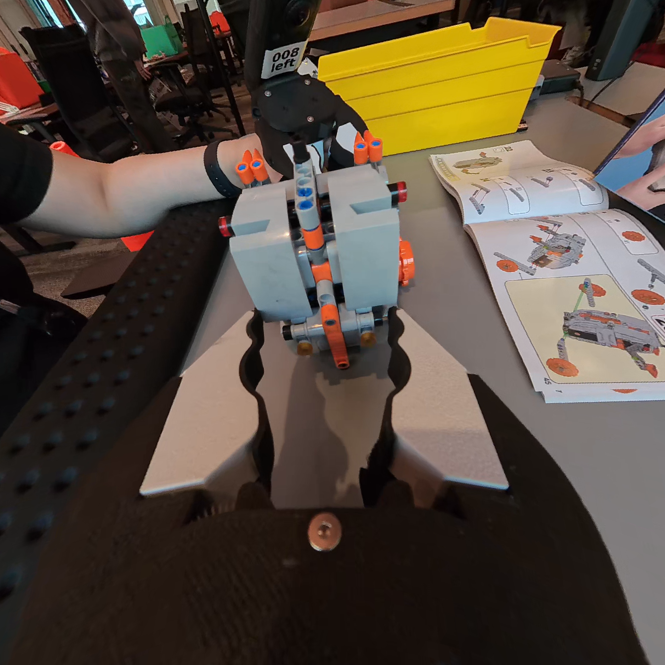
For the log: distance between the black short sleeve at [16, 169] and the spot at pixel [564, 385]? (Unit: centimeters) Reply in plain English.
It's about 51.6 cm.
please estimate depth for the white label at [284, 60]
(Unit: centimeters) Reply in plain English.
23.5 cm, roughly.
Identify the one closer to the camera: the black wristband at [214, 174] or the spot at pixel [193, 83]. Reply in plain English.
The black wristband at [214, 174] is nearer.
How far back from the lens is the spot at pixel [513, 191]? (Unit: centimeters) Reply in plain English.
About 27.8 cm.
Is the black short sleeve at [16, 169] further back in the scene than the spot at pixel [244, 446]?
yes
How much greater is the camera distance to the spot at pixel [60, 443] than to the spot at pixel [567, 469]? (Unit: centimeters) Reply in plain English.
Roughly 2.9 cm.
